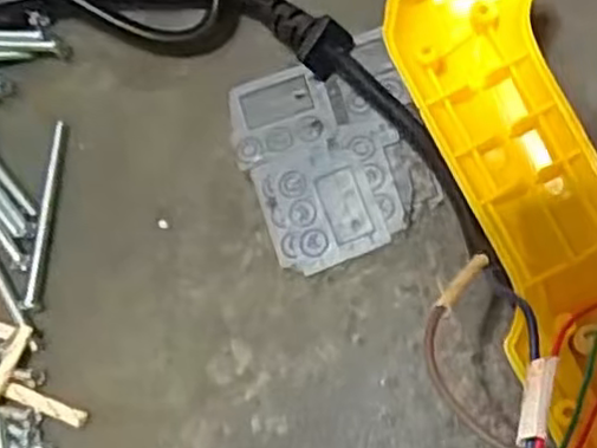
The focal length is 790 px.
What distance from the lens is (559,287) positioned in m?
0.211

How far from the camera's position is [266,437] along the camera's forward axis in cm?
24.3

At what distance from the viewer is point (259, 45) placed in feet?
0.915

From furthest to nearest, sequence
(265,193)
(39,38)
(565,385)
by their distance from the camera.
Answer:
(39,38) → (265,193) → (565,385)

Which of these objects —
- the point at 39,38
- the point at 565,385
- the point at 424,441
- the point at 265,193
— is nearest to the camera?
the point at 565,385

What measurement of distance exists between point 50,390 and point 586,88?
0.630 feet

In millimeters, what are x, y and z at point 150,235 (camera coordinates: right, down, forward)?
(-44, 4, 271)

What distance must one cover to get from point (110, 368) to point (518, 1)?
166 millimetres

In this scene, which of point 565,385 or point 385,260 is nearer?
point 565,385

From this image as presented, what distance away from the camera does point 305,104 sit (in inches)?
10.64

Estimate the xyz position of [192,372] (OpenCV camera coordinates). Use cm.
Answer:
(-3.1, 4.6, 25.5)

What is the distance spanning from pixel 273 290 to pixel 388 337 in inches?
1.56

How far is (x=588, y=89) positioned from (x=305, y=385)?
12.9 cm

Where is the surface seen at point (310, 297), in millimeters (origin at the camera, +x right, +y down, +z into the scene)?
(5, 23, 252)

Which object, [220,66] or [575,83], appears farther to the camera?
[220,66]

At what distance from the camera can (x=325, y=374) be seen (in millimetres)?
243

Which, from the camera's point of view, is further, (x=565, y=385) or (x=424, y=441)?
(x=424, y=441)

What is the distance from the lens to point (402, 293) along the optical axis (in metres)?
0.243

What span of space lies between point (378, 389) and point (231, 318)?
2.05 inches

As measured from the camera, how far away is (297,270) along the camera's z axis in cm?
25.5

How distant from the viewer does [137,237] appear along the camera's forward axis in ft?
0.895

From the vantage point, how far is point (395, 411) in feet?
0.766

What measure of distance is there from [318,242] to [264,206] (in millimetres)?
22
